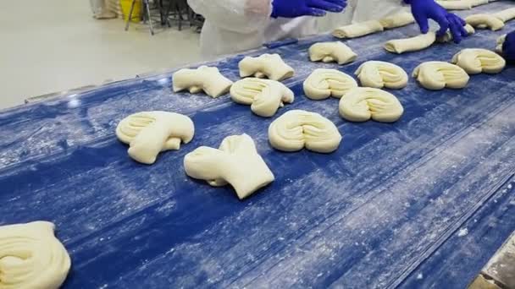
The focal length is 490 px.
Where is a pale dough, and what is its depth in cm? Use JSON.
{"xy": [230, 166], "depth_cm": 78.0}
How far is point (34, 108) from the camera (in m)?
0.96
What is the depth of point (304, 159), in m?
0.87
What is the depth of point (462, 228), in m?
0.73
